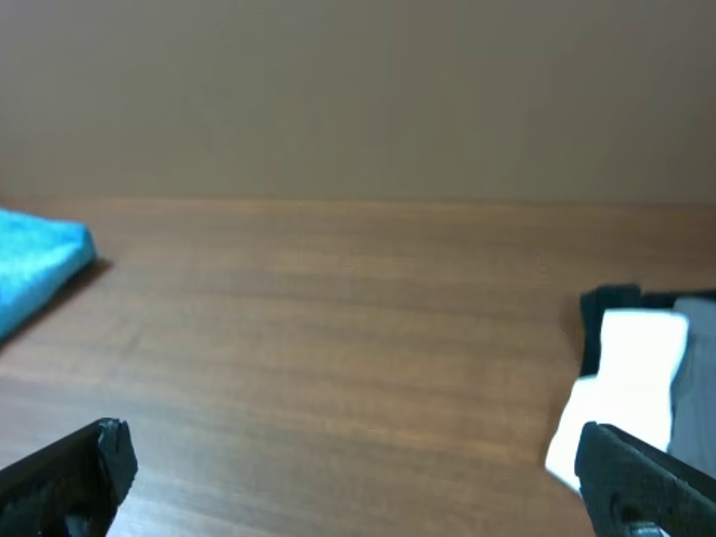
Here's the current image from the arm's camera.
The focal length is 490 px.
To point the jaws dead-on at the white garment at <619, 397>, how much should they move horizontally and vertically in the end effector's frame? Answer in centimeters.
Shift 18.2cm right and 14.9cm down.

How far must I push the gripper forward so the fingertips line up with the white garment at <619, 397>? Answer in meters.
Close to 0.195m.

